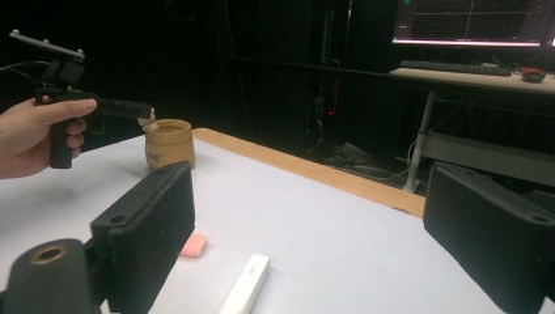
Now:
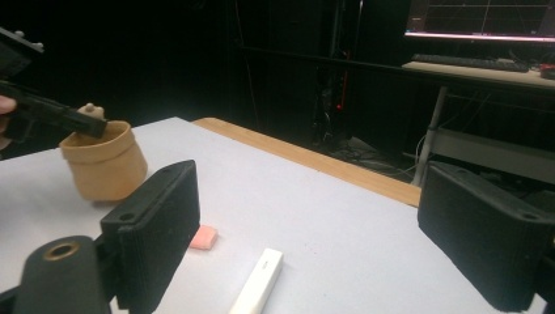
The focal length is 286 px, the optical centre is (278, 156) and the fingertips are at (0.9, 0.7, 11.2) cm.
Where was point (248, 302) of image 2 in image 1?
[235, 305]
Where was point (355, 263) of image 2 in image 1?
[341, 266]
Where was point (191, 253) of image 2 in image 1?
[181, 260]
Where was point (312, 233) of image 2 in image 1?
[299, 238]
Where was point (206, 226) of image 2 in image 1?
[196, 234]
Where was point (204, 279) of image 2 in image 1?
[194, 285]
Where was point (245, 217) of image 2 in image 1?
[234, 225]
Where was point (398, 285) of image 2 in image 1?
[384, 286]
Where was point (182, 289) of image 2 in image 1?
[172, 296]
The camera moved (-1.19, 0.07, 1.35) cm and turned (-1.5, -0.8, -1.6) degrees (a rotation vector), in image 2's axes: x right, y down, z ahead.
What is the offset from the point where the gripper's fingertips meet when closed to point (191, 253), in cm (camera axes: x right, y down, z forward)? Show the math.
In image 1: (181, 260)
Lens distortion: small
With the camera's turn undone = (181, 260) rotated by (1.5, 0.8, 1.6) degrees = (184, 248)
Disparity in x = 184 − 191 = -7 px, too small to triangulate
Estimated depth ≈ 29.6 cm
Right of the camera = (x − centre x) × depth ÷ focal length = (191 − 278) × 29.6 ÷ 286 = -9.0 cm
Down from the camera = (y − centre y) × depth ÷ focal length = (253 − 156) × 29.6 ÷ 286 = 10.0 cm
From the fingertips = (right, down, depth) − fingertips = (-9.0, 10.0, 29.6) − (0.9, 0.7, 11.2) = (-9.9, 9.3, 18.4) cm
Would closing now pinch that exact spot? no
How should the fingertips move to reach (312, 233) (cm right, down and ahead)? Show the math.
In image 1: (299, 238)
Lens distortion: small
With the camera's turn undone = (299, 238) rotated by (1.5, 0.8, 1.6) degrees = (301, 231)
Disparity in x = 301 − 312 = -11 px
Pixels from centre = 301 − 278 = 23 px
Depth = (focal length × move right − pixels from centre × move ahead) ÷ disparity = (286 × (-1.19) − 23 × 1.35) ÷ (-11) = (-340.34 − 31.05) ÷ (-11) = -371.39 ÷ (-11) = 33.8 cm
Right of the camera = (x − centre x) × depth ÷ focal length = (312 − 278) × 33.8 ÷ 286 = 4.0 cm
Down from the camera = (y − centre y) × depth ÷ focal length = (233 − 156) × 33.8 ÷ 286 = 9.1 cm
From the fingertips = (right, down, depth) − fingertips = (4.0, 9.1, 33.8) − (0.9, 0.7, 11.2) = (3.1, 8.4, 22.6) cm
Would closing now pinch that exact spot? no
